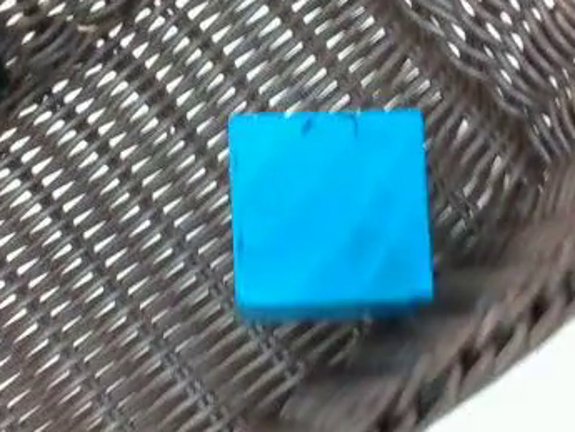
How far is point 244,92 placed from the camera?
41.7 centimetres

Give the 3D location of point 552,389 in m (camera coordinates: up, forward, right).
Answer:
(-0.069, 0.405, 0.105)

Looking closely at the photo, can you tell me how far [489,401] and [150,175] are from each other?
0.533 feet

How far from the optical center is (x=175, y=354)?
0.384 m

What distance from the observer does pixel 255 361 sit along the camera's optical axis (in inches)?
14.99

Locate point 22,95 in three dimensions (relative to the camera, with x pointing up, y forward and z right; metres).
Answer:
(0.049, 0.418, -0.108)

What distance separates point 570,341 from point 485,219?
0.241 feet

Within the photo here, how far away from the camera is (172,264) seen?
0.397 meters

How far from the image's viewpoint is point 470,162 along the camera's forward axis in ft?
1.270

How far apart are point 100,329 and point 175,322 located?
1.15 inches

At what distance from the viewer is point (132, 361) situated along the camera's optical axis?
38.4 cm

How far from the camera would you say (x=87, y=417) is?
37.7 centimetres

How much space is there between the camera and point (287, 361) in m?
0.381

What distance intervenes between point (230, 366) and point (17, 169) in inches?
4.69

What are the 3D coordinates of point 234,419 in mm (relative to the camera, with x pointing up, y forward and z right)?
(-76, 372, -20)

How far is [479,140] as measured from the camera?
1.272 ft

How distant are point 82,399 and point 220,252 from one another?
78 mm

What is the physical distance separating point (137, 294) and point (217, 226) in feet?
0.136
